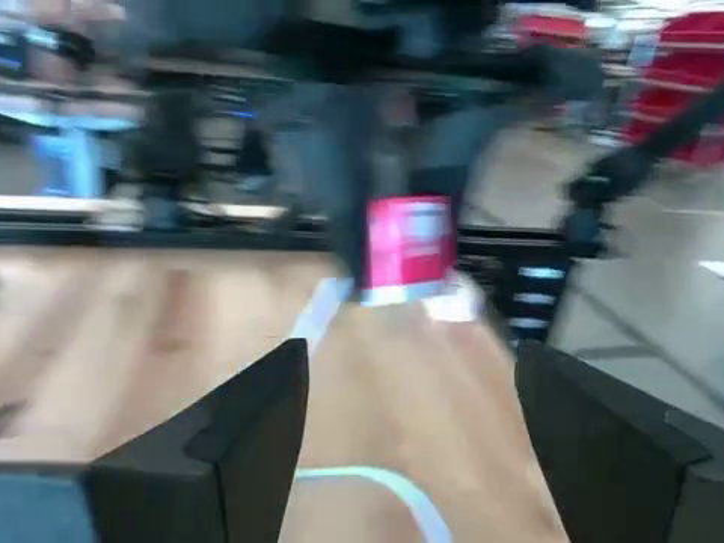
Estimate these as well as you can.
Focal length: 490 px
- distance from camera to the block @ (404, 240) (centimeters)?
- The estimated depth of the block @ (404, 240) from the camera is 17.6 centimeters.
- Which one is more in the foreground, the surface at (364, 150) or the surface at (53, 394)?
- Of the surface at (364, 150) and the surface at (53, 394), the camera is closer to the surface at (364, 150).
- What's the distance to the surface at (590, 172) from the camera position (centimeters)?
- Seen from the camera, the surface at (590, 172) lies at a depth of 69.3 centimeters.
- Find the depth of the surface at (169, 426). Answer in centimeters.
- In this image, the depth of the surface at (169, 426) is roughly 6.7 centimeters.
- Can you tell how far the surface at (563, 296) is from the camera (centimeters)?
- The camera sees the surface at (563, 296) at a depth of 72.7 centimeters.
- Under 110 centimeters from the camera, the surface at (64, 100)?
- No.
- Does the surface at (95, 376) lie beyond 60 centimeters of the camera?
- No.
